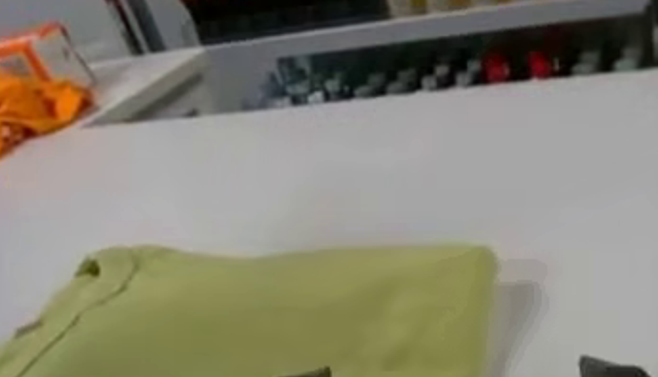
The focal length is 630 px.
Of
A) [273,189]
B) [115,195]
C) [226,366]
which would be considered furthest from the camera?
[115,195]

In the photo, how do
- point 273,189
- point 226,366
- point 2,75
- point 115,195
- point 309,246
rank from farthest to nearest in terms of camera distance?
1. point 2,75
2. point 115,195
3. point 273,189
4. point 309,246
5. point 226,366

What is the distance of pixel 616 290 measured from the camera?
32.7cm

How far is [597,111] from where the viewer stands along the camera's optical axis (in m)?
0.514

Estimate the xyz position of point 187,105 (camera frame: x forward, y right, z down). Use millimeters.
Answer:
(1043, -212, -125)

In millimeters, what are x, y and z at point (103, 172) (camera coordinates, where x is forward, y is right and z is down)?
(724, -234, -15)

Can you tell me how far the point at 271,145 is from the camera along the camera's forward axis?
653 mm

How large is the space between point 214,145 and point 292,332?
0.383 metres

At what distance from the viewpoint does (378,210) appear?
1.585 feet

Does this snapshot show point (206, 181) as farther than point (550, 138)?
Yes

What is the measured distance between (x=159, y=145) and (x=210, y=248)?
0.273 meters

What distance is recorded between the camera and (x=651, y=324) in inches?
11.74

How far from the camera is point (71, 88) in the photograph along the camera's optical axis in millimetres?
983

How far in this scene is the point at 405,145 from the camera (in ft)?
1.856

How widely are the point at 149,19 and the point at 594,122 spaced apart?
42.89 inches

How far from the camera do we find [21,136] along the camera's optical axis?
0.911m

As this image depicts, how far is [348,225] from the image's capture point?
47.7 cm

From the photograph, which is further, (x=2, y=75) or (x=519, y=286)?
(x=2, y=75)

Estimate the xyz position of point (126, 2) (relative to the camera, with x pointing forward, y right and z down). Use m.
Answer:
(1.342, -0.382, -0.356)

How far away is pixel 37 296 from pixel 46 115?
48.0 centimetres

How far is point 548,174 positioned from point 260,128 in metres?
0.347

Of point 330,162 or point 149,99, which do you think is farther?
point 149,99

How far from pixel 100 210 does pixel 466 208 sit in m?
0.363
